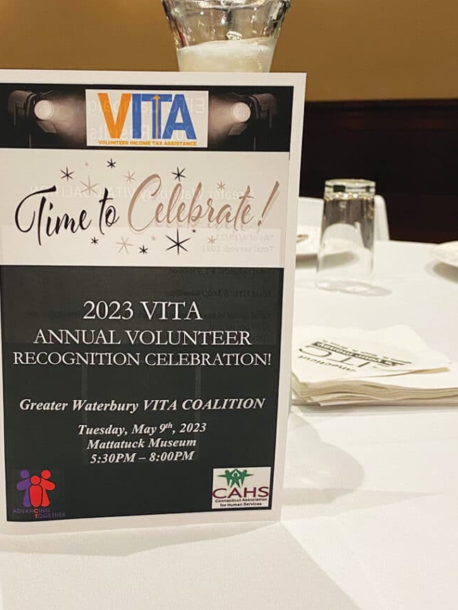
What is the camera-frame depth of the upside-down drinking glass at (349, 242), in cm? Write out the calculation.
Edges: (349, 178), (343, 291)
Real size parallel to the image plane ≈ 15.5 cm
Size in pixels = √((349 − 343)² + (291 − 178)²) = 113 px
Focal length ≈ 730 px
Distance from the camera = focal length × real size / size in pixels = 730 × 15.5 / 113 = 100.1 cm
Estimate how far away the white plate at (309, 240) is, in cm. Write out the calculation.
Edges: (308, 225), (308, 258)
Real size parallel to the image plane ≈ 5.5 cm
Size in pixels = 258 − 225 = 33 px
Distance from the camera = focal length × real size / size in pixels = 730 × 5.5 / 33 = 121.7 cm
